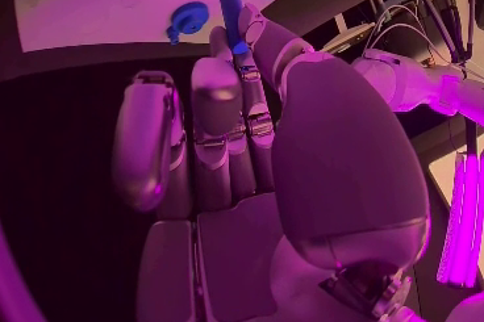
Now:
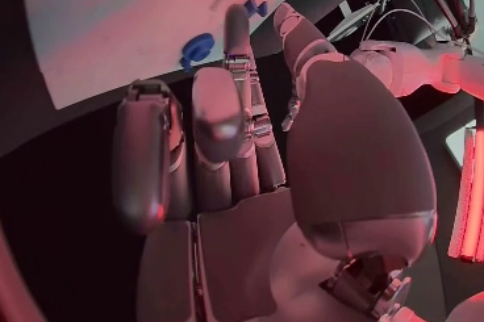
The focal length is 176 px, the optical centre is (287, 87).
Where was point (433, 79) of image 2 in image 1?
[432, 98]
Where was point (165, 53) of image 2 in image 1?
[153, 14]
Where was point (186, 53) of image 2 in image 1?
[175, 20]
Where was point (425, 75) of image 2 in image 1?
[425, 93]
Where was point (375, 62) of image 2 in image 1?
[379, 70]
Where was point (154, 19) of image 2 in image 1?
out of view
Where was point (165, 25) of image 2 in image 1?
out of view
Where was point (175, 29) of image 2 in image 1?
out of view
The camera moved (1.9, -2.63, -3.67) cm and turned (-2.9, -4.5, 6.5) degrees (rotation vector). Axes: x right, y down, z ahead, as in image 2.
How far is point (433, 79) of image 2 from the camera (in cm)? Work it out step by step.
Match in image 1: (432, 98)
Lens distortion: too large to triangulate
Depth ≈ 38.6 cm
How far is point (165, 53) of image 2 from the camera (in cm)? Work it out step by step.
Match in image 1: (153, 14)
Lens distortion: too large to triangulate
Depth ≈ 24.3 cm
